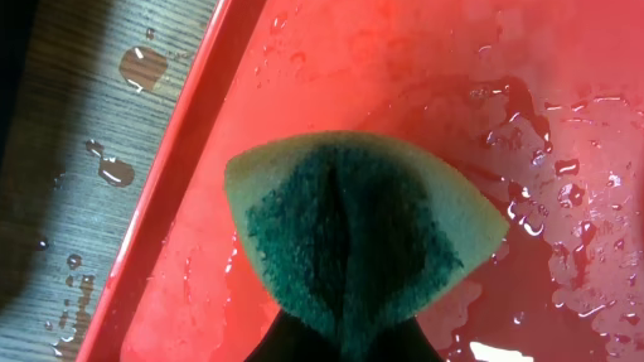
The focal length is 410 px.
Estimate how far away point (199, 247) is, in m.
0.18
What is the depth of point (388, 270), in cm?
7.1
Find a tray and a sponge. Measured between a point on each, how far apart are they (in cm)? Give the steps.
Tray: pixel (519, 38), depth ≈ 17.3 cm
Sponge: pixel (368, 227), depth ≈ 7.4 cm
Offset in the image plane ≈ 9.0 cm
Depth offset = 17.3 - 7.4 = 9.9 cm
Straight-line distance = √(offset in the image plane² + depth offset²) = √(9.0² + 9.9²) = 13.4 cm
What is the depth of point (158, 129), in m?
0.16
